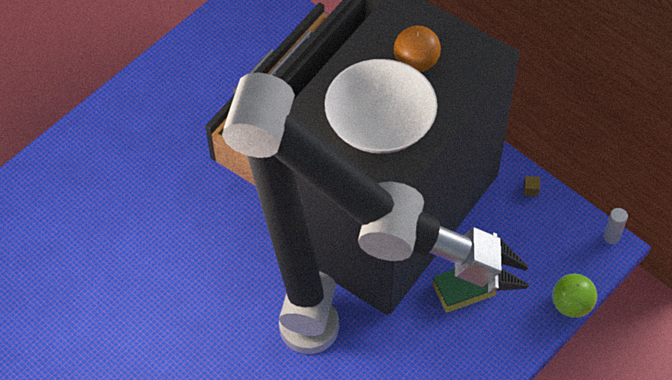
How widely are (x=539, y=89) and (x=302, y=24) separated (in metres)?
0.835

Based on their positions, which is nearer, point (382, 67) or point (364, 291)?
point (382, 67)

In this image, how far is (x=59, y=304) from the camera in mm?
2635

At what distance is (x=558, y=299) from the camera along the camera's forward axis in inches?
101.20

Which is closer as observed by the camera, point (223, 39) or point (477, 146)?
point (477, 146)

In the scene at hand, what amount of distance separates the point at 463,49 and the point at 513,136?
3.595 feet

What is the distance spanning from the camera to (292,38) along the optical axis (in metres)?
2.644

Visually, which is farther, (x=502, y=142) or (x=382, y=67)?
(x=502, y=142)

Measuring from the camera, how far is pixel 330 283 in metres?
2.505

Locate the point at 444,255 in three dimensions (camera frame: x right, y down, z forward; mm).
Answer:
(173, 104, 2168)

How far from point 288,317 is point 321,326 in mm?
63

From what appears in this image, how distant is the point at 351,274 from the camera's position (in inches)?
101.44

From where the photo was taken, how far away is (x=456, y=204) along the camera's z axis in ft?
8.559

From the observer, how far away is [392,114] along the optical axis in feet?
7.764

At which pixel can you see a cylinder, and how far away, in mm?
[615, 226], 2635 mm

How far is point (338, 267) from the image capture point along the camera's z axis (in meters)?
2.589

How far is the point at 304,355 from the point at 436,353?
0.248 meters

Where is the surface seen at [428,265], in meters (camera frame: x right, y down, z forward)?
(0.181, 0.148, 2.672)

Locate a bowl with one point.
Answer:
[380, 105]
